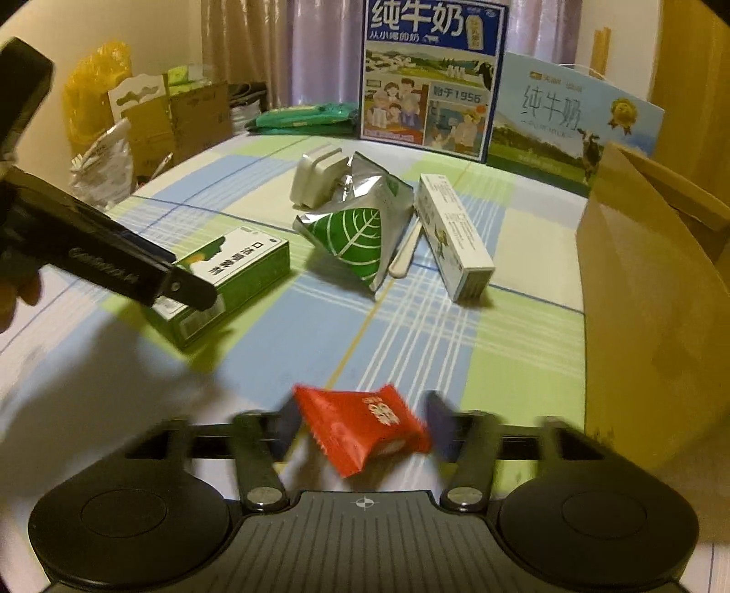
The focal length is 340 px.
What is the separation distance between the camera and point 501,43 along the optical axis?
1.142ft

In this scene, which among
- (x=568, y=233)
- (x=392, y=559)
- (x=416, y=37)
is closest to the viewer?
(x=392, y=559)

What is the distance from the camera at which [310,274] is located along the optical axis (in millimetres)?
273

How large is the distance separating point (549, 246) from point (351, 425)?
312 mm

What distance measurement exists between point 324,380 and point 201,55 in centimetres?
203.0

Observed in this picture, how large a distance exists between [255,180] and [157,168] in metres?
0.872

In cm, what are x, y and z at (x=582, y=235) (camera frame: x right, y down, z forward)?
(24.1, -8.9, 31.3)

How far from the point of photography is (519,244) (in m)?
0.322

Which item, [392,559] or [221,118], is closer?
[392,559]

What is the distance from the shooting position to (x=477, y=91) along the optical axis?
1.366 ft

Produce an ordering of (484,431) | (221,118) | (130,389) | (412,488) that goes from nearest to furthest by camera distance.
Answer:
(484,431), (412,488), (130,389), (221,118)

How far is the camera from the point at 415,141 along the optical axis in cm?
51.3

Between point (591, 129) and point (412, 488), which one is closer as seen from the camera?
point (412, 488)

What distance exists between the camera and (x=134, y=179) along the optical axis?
91.7 centimetres

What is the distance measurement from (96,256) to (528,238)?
37.1 cm

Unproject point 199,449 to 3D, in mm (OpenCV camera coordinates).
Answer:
(-44, 36, 80)

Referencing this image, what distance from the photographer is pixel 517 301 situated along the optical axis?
259mm

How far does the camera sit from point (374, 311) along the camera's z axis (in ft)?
0.804

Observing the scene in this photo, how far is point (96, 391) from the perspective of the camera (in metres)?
0.176

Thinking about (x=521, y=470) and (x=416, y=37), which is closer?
(x=521, y=470)

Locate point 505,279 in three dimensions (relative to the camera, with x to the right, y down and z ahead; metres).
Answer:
(0.123, -0.031, 0.278)

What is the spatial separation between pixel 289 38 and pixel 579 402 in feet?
5.610

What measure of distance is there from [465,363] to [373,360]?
0.059 metres
